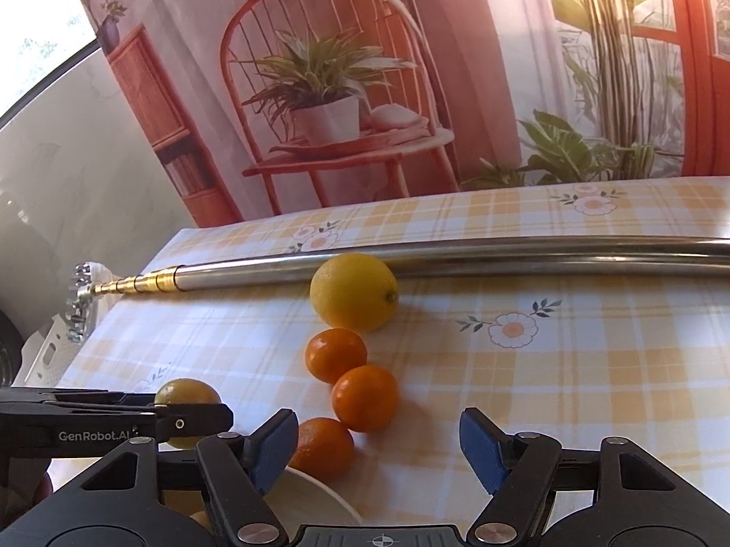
the tangerine at column 365, row 397_width (mm) ... 36
Distance (the tangerine at column 365, row 397, the lemon at column 353, row 291) (mm) ... 75
farther item, the tangerine at column 365, row 397 vs the lemon at column 353, row 291 ... lemon
